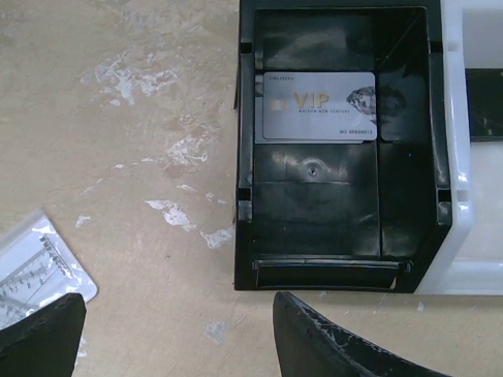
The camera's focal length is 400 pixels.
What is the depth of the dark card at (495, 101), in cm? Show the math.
Actual size ≈ 5.3 cm
Edges: (495, 69), (495, 139)
Size in pixels = 139 − 69 = 70 px
Distance from the camera = focal length × actual size ÷ size in pixels = 400 × 5.3 ÷ 70 = 30.3 cm
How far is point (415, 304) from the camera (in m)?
0.293
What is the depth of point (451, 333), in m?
0.289
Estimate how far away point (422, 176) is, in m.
0.238
